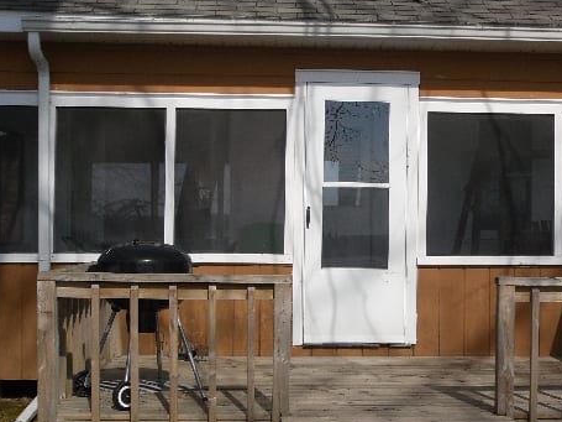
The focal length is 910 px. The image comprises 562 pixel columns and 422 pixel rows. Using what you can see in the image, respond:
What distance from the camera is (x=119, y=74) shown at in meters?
7.28

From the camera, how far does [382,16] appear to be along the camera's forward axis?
696cm

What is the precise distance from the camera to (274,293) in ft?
15.9

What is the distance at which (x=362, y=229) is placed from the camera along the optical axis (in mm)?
7155

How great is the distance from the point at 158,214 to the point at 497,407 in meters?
3.38

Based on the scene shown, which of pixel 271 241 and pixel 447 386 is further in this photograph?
pixel 271 241

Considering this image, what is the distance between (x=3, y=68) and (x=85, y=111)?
0.71 meters

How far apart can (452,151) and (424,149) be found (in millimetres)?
236

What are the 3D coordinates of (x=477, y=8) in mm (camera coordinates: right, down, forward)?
(1578, -1625, 7331)

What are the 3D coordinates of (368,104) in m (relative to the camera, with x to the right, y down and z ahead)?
(0.69, -0.84, 7.22)

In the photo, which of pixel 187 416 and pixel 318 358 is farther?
pixel 318 358

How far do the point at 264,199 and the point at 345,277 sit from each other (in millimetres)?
880

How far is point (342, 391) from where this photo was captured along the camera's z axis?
18.2 feet

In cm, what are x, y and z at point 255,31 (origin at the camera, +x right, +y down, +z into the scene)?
(-18, -131, 682)

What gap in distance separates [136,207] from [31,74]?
1299mm

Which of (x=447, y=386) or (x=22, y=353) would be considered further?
(x=22, y=353)

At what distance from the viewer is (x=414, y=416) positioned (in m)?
4.80

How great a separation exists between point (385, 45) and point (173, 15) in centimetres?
161

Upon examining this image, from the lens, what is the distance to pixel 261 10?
23.2 ft

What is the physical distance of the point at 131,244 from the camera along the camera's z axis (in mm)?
5579

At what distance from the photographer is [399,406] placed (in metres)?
5.10
